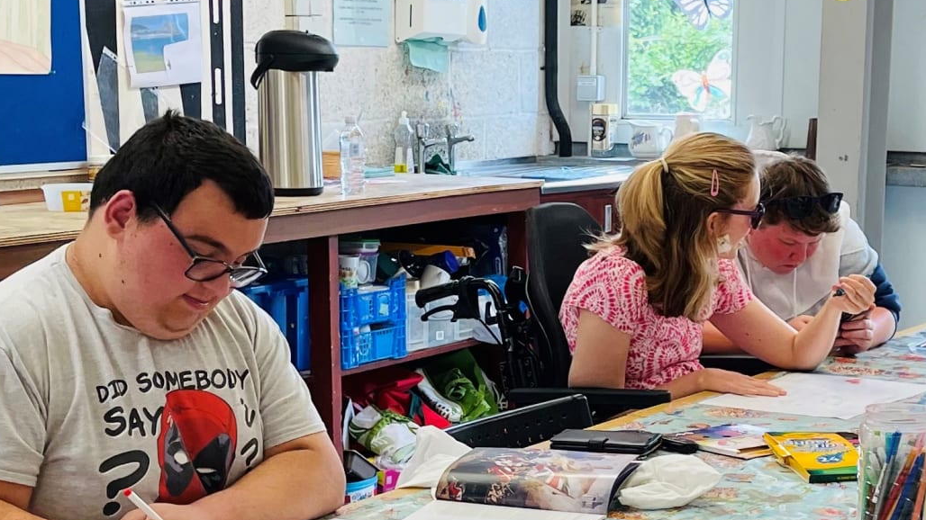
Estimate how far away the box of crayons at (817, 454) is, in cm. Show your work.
Edges: (772, 454), (859, 455)
Actual size ≈ 11.8 cm
Size in pixels = √((859 − 772)² + (455 − 454)²) = 87 px
Focal length ≈ 1600 px
Distance = focal length × actual size / size in pixels = 1600 × 11.8 / 87 = 217.0 cm
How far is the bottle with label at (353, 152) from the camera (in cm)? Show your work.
Edges: (351, 117), (353, 195)
Actual size ≈ 20.5 cm
Size in pixels = √((353 − 351)² + (195 − 117)²) = 78 px
Distance = focal length × actual size / size in pixels = 1600 × 20.5 / 78 = 420.5 cm
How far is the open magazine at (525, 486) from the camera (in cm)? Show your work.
Edges: (444, 471), (623, 483)
Actual size ≈ 22.4 cm
Size in pixels = √((623 − 444)² + (483 − 471)²) = 179 px
Distance = focal length × actual size / size in pixels = 1600 × 22.4 / 179 = 200.2 cm
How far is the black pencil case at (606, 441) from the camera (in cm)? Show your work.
Edges: (552, 437), (659, 445)
Actual size ≈ 14.8 cm
Size in pixels = √((659 − 552)² + (445 − 437)²) = 107 px
Distance = focal length × actual size / size in pixels = 1600 × 14.8 / 107 = 221.3 cm
